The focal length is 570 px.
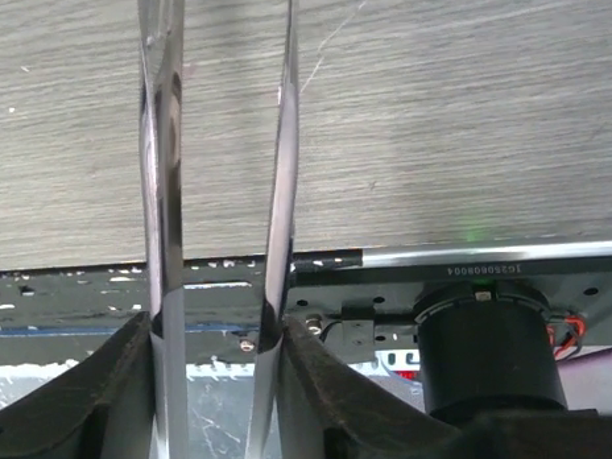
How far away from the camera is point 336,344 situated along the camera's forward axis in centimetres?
34.3

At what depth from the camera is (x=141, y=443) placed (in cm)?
11.3

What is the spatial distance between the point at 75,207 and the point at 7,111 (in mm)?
60

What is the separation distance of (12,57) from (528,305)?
0.838 feet

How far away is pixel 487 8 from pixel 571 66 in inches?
1.57

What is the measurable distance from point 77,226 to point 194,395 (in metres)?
0.195

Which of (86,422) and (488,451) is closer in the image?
(488,451)

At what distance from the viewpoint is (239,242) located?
0.945 ft

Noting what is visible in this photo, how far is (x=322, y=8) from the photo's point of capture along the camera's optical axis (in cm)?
19.4

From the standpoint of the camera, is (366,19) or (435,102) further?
(435,102)

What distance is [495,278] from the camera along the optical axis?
29.4 cm

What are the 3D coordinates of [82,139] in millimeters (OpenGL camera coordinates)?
(-96, 39, -235)

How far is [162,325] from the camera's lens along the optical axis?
0.123 meters

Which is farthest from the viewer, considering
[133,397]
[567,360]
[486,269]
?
[567,360]

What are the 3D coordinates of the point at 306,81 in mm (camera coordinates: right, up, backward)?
(-1, 55, -215)

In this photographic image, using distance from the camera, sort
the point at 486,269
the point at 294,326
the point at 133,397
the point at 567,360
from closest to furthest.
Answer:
the point at 133,397
the point at 294,326
the point at 486,269
the point at 567,360

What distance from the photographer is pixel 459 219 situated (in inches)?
10.75

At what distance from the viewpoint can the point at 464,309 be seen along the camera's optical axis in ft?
0.944

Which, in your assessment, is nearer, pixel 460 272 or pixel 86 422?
pixel 86 422

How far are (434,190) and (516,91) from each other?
0.055m

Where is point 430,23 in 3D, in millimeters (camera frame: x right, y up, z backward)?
(40, 68, -198)

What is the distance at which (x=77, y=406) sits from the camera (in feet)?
0.258
